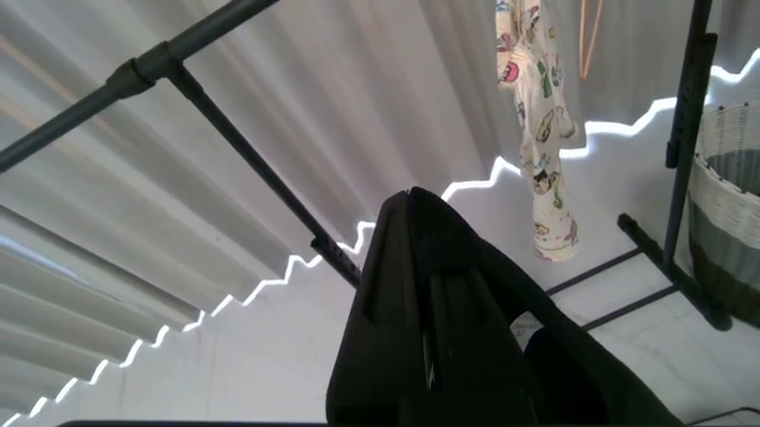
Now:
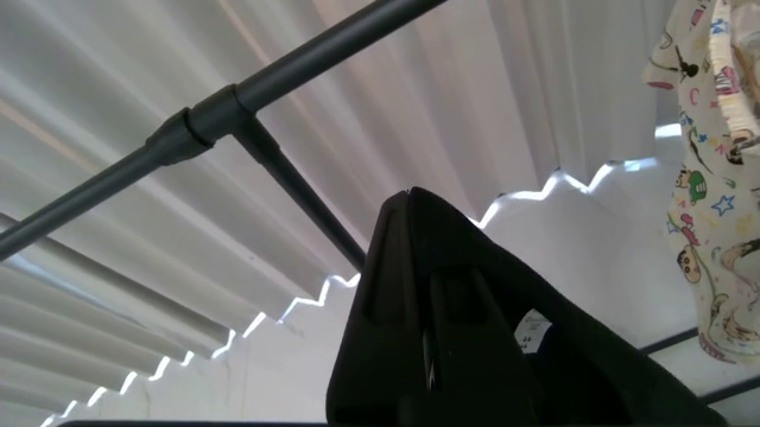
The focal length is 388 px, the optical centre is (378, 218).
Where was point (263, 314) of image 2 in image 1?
[230, 296]
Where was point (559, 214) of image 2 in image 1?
[506, 201]
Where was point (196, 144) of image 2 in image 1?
[142, 83]
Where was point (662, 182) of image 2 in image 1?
[590, 171]
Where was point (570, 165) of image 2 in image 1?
[511, 156]
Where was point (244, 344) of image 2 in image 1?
[213, 322]
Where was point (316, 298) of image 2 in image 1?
[282, 277]
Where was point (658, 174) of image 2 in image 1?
[587, 165]
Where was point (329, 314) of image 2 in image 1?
[294, 292]
